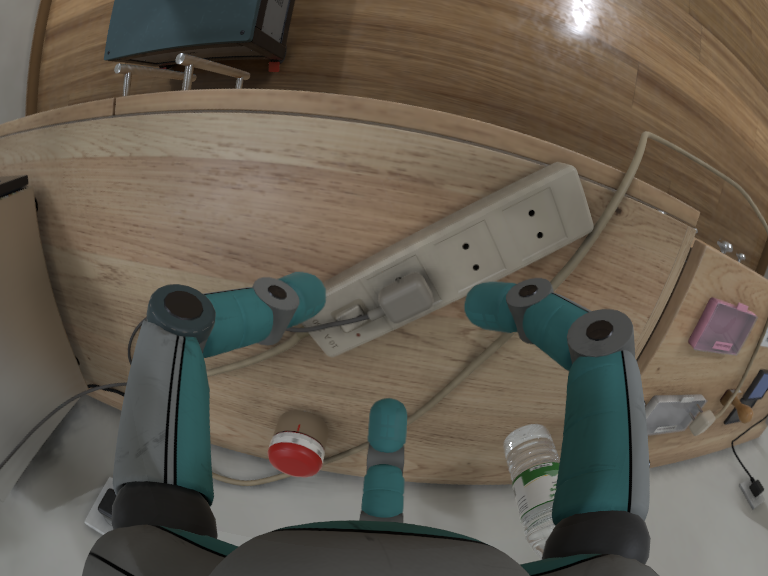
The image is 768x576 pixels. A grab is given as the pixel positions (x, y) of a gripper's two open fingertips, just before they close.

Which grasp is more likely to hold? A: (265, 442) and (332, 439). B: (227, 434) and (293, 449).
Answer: A

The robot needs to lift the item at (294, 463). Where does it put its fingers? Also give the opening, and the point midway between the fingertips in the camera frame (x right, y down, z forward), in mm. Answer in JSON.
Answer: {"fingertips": [[264, 432], [334, 452]], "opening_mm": 82, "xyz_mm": [-95, 174, 338]}

